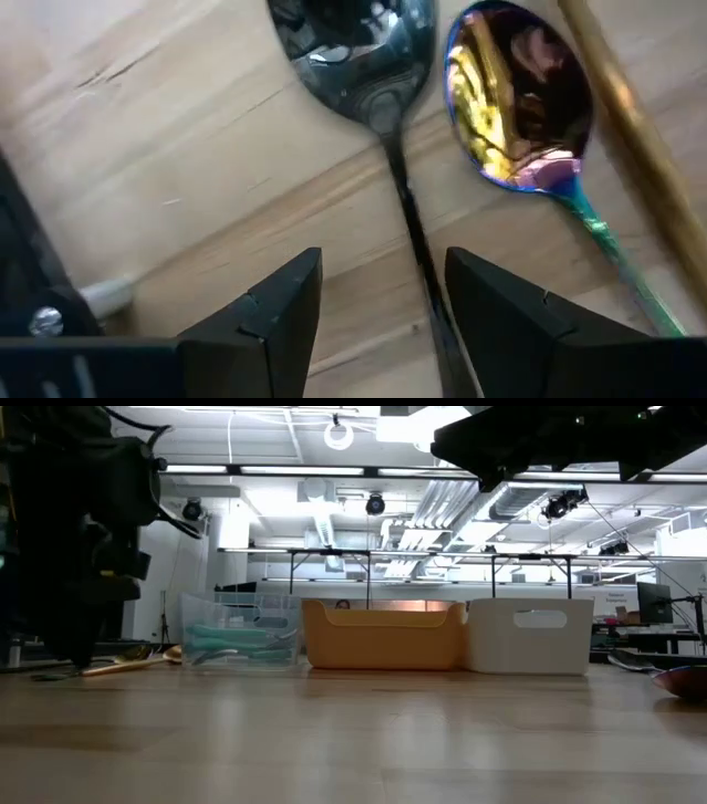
How far forward, along the gripper's axis, is the black spoon at <354, 44> from the tips of the jaws?
1.5 centimetres
For the iridescent pink-purple spoon at <514, 100>, what's the left/right correction for the gripper?
Right 3.3 centimetres
What left/right and up/down correction puts the black spoon at <354, 44> dead ahead of the jaws?
Left 1.1 centimetres / up 6.3 centimetres
